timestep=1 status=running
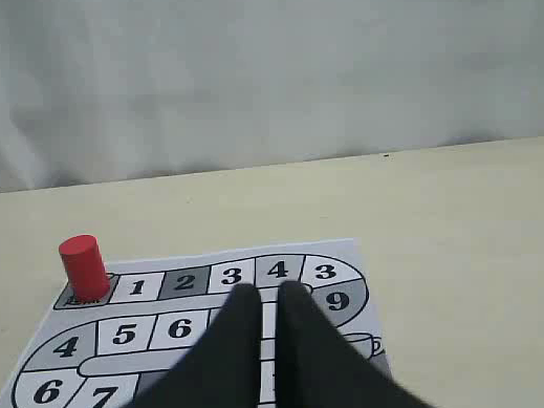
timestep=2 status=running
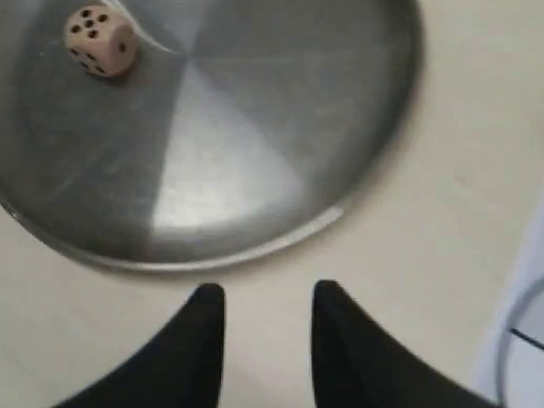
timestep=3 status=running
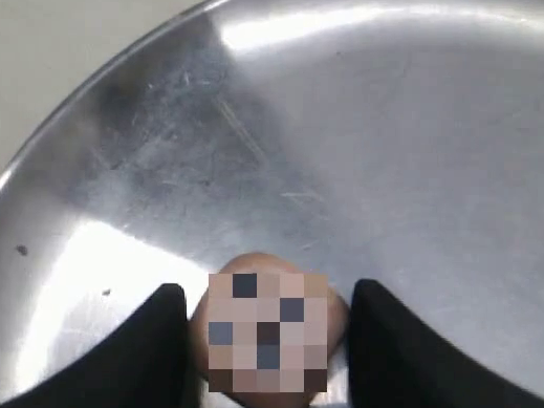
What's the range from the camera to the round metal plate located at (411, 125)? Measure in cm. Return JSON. {"result_cm": 15.3}
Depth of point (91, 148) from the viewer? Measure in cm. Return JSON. {"result_cm": 15.3}
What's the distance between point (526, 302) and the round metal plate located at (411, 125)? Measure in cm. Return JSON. {"result_cm": 5.6}
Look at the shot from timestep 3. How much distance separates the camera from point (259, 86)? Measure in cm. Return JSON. {"result_cm": 16.0}
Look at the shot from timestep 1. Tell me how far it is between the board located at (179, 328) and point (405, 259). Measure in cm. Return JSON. {"result_cm": 22.1}
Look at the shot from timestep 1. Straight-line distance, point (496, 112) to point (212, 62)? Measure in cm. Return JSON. {"result_cm": 38.6}
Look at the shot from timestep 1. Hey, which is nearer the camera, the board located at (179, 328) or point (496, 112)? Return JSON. {"result": "board located at (179, 328)"}
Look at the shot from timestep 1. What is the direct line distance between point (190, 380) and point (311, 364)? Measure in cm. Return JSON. {"result_cm": 1.9}
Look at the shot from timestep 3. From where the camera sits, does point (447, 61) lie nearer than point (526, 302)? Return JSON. {"result": false}
